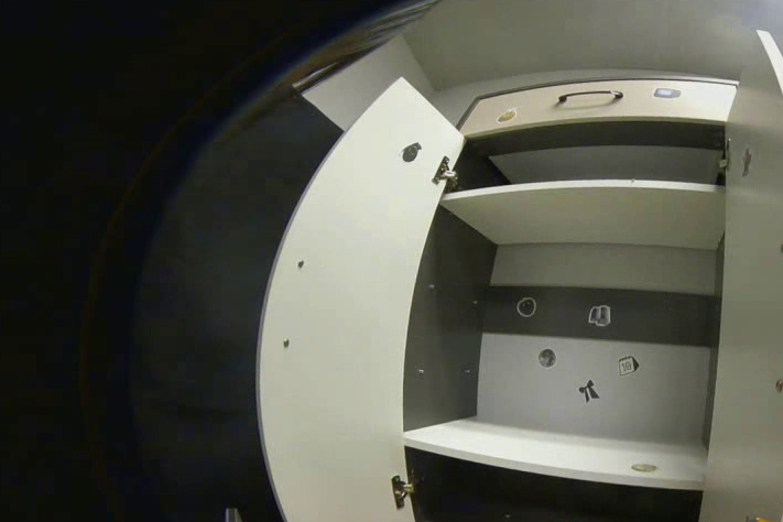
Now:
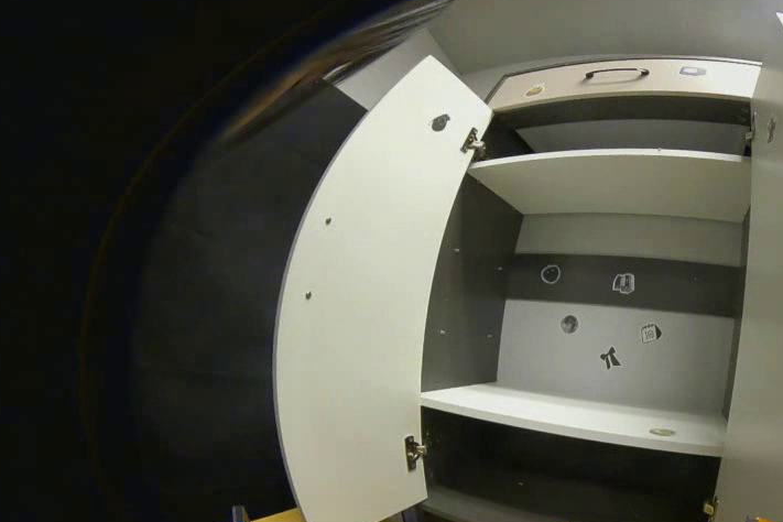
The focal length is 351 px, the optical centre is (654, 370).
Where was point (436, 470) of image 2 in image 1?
[424, 507]
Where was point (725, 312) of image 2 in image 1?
[701, 341]
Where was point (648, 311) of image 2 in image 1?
[624, 342]
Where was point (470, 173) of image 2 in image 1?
[443, 205]
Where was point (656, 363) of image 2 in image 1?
[635, 396]
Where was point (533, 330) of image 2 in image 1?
[511, 365]
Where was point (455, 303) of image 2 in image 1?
[432, 339]
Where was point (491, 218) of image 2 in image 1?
[465, 251]
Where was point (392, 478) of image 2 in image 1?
[381, 514]
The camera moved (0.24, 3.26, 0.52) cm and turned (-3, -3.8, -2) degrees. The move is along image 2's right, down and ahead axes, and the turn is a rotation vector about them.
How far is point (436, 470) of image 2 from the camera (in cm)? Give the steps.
In image 1: (424, 507)
Lens distortion: too large to triangulate
Depth by eye ≈ 53.6 cm
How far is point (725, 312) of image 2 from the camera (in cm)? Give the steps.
In image 1: (701, 341)
Lens distortion: too large to triangulate
Depth by eye ≈ 66.5 cm
